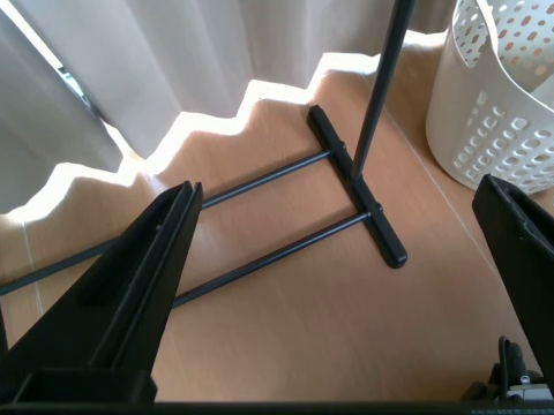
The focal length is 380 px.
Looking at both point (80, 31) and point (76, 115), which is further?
point (76, 115)

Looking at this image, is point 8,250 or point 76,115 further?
point 8,250

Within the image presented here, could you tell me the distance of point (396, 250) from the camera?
28.75 inches

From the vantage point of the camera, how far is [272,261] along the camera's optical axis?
2.488ft

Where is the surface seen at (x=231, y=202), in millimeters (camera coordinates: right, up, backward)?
(-97, 11, -833)

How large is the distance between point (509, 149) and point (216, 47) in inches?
21.20

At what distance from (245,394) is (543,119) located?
0.653 m

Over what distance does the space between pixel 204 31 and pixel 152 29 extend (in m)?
0.086

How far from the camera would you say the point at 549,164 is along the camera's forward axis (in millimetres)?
599

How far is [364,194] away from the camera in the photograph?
782mm

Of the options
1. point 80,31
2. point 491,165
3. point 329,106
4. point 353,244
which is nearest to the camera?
point 80,31

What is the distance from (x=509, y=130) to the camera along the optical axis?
1.867 feet

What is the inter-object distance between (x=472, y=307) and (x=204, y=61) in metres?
0.688

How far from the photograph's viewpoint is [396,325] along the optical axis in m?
0.704

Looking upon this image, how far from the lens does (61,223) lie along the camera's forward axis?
0.844 meters

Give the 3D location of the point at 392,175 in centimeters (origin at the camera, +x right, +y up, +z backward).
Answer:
(26.0, 7.1, -83.3)

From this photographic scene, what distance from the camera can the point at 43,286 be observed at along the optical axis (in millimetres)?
791

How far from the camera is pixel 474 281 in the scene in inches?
28.57

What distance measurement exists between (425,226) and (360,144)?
0.838ft

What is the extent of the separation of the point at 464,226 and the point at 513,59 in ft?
1.369

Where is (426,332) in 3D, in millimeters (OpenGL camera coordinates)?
(283, -237, -695)

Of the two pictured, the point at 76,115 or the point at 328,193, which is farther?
the point at 328,193

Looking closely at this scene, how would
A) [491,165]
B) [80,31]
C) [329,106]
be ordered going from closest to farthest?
[80,31]
[491,165]
[329,106]
